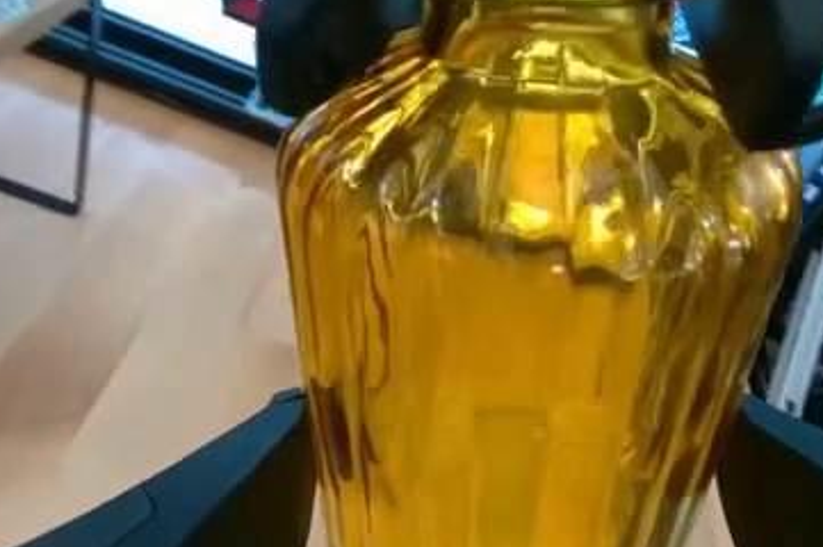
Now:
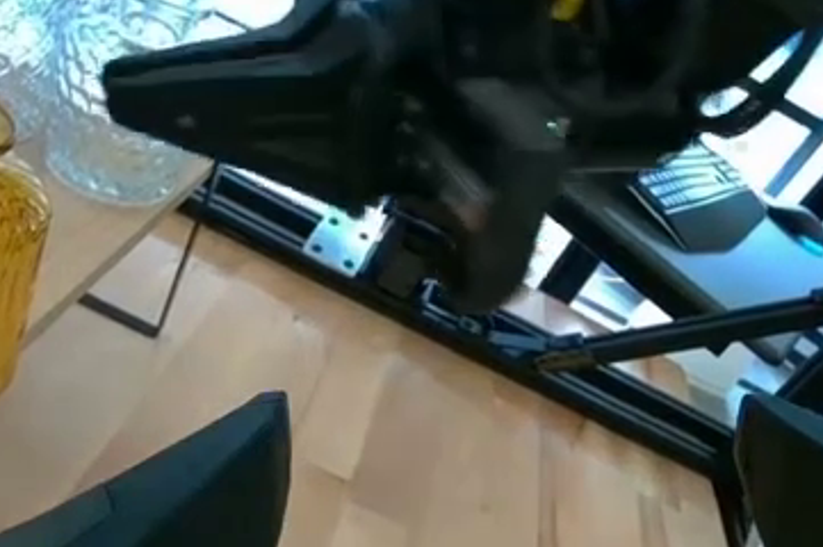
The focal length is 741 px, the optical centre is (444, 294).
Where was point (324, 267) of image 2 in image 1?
[270, 126]
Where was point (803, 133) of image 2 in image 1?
out of view
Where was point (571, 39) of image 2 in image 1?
out of view
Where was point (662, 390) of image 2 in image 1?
hidden
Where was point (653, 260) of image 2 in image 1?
hidden
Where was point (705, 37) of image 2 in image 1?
out of view
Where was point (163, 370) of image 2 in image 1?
[85, 248]
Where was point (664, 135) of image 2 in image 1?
out of view
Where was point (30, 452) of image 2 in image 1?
out of view
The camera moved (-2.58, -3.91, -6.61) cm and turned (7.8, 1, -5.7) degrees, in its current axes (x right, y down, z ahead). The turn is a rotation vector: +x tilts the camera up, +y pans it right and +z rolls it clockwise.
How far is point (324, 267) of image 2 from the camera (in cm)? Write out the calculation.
Same point in image 1: (270, 126)
Lens distortion: small
Corrected for the turn = (270, 126) rotated by (-7.8, -1, 5.7) degrees = (273, 212)
Disparity in y = 212 - 267 = -55 px
Pixels from centre = 212 - 294 = -82 px
Depth = (focal length · move down - pixels from centre · move ahead) / disparity = (741 · (-3.91) - (-82) · (-6.61)) / (-55) = (-2897.31 - 542.02) / (-55) = -3439.33 / (-55) = 62.5 cm
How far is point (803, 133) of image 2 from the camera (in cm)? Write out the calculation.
Same point in image 1: out of view, so can't triangulate
Depth ≈ 338.8 cm
